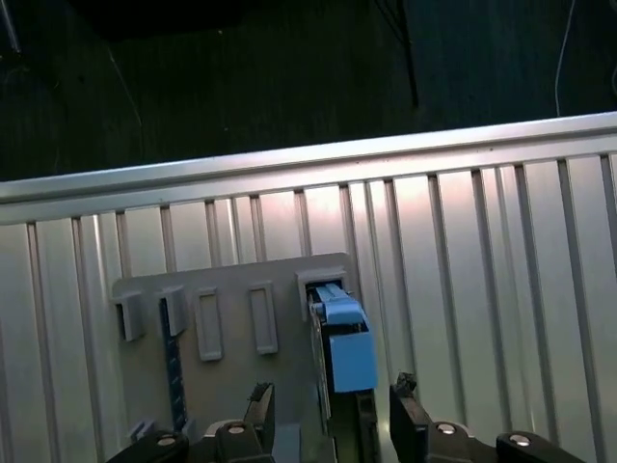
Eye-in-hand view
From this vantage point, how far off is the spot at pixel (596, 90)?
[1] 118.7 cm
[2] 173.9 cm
1
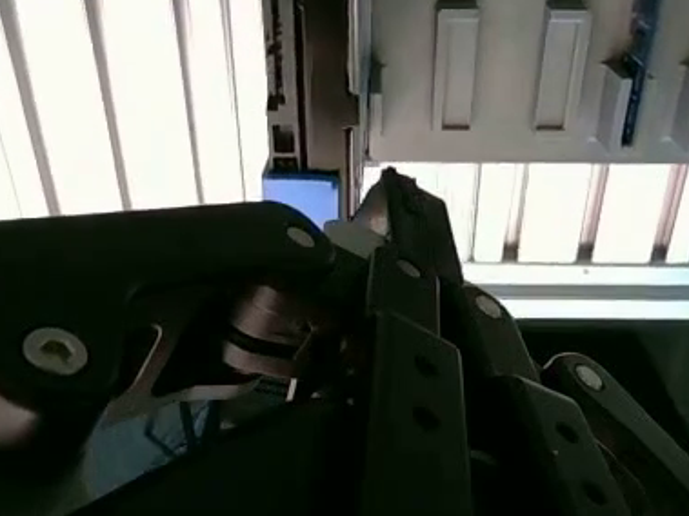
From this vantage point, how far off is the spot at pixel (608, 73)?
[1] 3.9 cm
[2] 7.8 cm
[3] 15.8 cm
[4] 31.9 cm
4
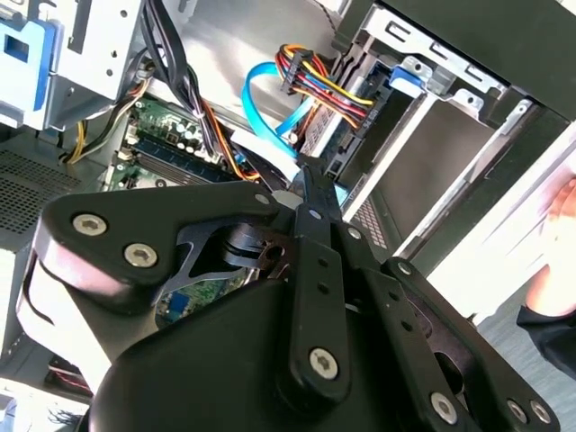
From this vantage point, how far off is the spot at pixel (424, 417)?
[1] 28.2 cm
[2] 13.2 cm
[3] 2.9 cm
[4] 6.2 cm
4
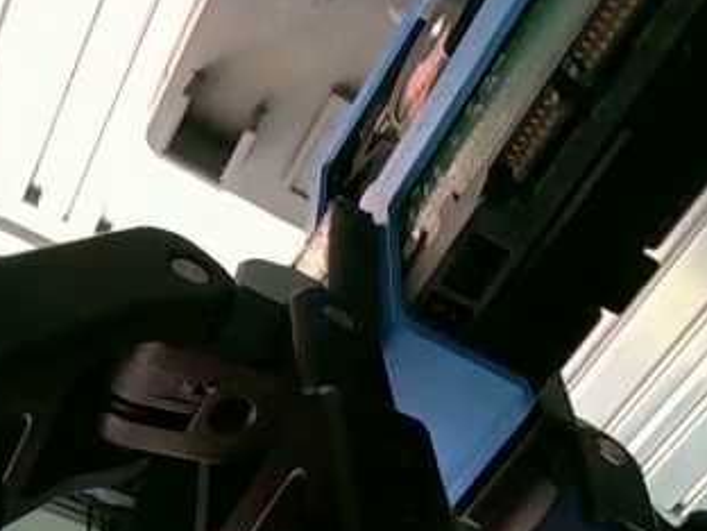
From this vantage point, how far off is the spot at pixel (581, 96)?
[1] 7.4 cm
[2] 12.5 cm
2
